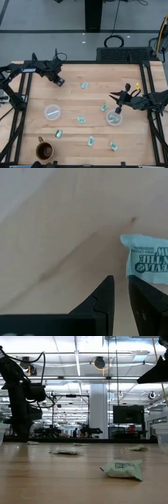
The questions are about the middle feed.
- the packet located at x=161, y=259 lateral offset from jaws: 31 mm to the right.
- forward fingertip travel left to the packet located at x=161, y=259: 8 mm.
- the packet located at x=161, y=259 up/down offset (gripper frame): 13 mm up.
